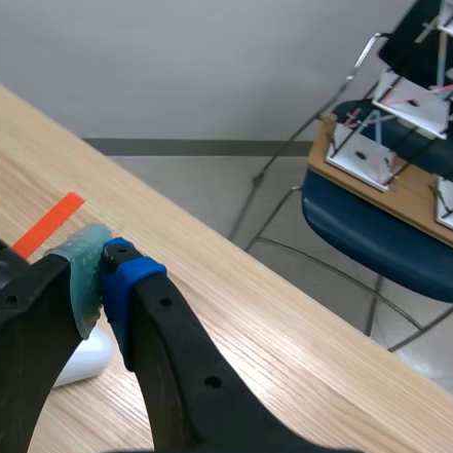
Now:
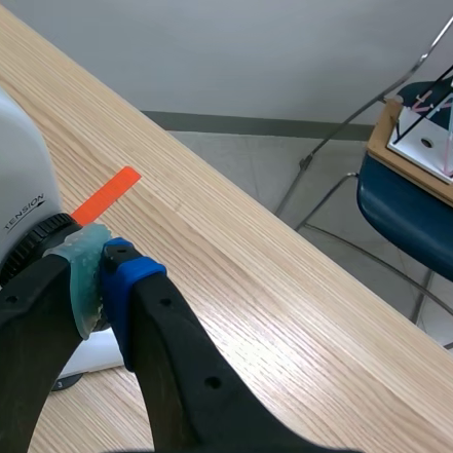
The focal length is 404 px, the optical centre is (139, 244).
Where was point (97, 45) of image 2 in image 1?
[47, 78]
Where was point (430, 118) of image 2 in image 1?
[361, 133]
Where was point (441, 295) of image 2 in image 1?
[391, 297]
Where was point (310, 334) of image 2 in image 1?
[252, 339]
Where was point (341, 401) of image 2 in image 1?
[284, 399]
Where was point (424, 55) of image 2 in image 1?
[350, 77]
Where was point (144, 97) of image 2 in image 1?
[97, 125]
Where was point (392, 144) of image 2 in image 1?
[330, 158]
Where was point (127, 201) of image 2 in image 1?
[72, 225]
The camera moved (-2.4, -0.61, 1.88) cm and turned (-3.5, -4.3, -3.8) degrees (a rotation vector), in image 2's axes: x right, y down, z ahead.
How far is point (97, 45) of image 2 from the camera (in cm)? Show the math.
Same point in image 1: (47, 78)
Lens distortion: small
Without the rotation = (47, 78) rotated by (3.5, 4.3, 3.8) degrees = (88, 46)
Disparity in x = 88 − 97 = -9 px, too small to triangulate
Estimated depth ≈ 104.3 cm
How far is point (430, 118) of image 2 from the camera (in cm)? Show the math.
Same point in image 1: (361, 133)
Lens distortion: too large to triangulate
Estimated depth ≈ 91.7 cm
